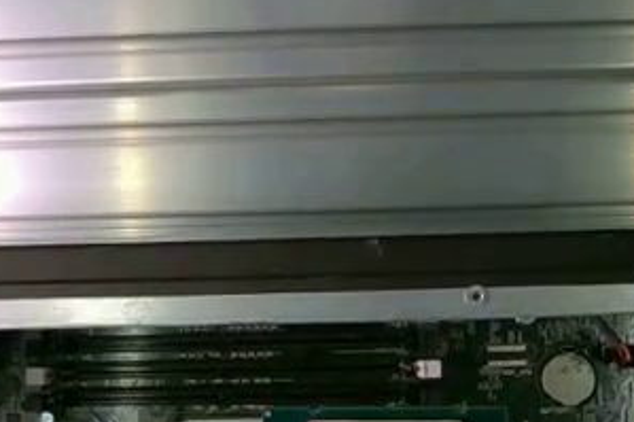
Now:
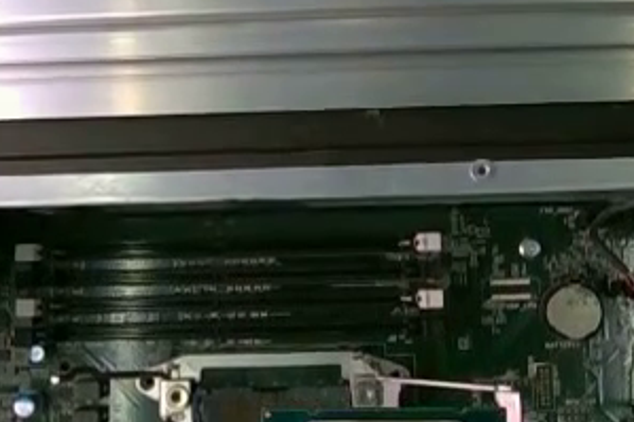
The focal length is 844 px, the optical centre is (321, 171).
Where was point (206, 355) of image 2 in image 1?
[211, 420]
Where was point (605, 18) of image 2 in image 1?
[600, 84]
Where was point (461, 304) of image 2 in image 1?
[458, 371]
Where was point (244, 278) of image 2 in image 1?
[248, 345]
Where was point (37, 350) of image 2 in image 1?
[46, 416]
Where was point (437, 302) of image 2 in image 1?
[435, 372]
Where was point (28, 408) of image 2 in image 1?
out of view
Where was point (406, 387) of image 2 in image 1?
out of view
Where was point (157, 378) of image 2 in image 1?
out of view
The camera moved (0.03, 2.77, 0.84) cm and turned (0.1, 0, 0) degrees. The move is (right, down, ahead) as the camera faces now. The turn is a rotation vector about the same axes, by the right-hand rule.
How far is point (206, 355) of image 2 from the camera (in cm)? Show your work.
Match in image 1: (211, 420)
Lens distortion: small
Corrected for the turn = (211, 420) rotated by (-0.1, 0, 0) degrees = (211, 422)
Shift in y = 422 - 355 = 67 px
Pixels from centre = 422 - 171 = 251 px
Depth = (focal length * move down - pixels from centre * move ahead) / shift = (844 * 2.77 - 251 * 0.84) / 67 = (2337.88 - 210.84) / 67 = 2127.04 / 67 = 31.7 cm
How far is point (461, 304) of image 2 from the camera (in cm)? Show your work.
Match in image 1: (458, 371)
Lens distortion: small
Corrected for the turn = (458, 371) rotated by (-0.1, 0, 0) degrees = (458, 373)
Shift in y = 373 - 304 = 69 px
Pixels from centre = 373 - 171 = 202 px
Depth = (focal length * move down - pixels from centre * move ahead) / shift = (844 * 2.77 - 202 * 0.84) / 69 = (2337.88 - 169.68) / 69 = 2168.2 / 69 = 31.4 cm
